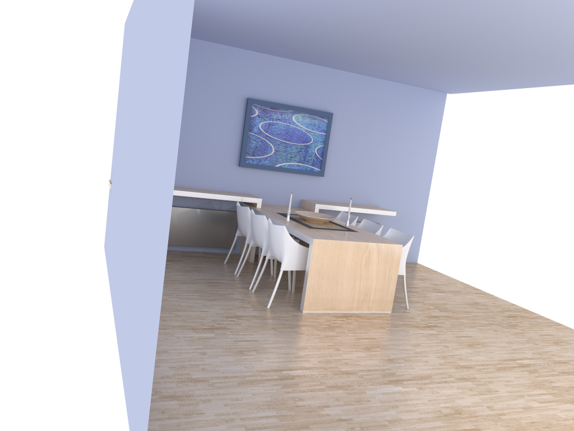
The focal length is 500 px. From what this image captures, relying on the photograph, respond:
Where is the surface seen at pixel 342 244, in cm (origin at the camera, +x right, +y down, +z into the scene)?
(53, 28, 475)

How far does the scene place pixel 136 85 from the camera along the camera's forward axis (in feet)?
12.2

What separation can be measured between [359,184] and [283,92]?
69.6 inches

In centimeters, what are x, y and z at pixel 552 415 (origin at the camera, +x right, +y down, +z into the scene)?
(177, 133, 331)

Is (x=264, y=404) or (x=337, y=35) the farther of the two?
(x=337, y=35)

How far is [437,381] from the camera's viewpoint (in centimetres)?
360

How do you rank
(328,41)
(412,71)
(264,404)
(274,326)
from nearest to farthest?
(264,404), (274,326), (328,41), (412,71)

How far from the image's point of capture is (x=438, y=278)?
7103 mm

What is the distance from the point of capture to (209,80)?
6.33 meters

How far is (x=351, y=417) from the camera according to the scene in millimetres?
2923

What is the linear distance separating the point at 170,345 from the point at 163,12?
2.23 m

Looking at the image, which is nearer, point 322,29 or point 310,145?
point 322,29

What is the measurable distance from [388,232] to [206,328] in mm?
2533

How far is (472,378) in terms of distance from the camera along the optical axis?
12.3ft

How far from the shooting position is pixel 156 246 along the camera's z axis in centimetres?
216

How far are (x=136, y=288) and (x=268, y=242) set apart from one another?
8.65 feet

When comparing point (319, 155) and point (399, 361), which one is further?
point (319, 155)

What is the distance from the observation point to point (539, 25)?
3.81m

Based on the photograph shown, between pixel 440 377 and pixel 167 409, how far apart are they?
2022 mm

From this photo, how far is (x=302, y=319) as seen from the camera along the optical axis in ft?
14.9

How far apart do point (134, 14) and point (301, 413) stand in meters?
3.69

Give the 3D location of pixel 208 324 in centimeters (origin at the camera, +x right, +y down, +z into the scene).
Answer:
(-65, 89, 409)

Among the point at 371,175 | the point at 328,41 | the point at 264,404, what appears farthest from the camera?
the point at 371,175
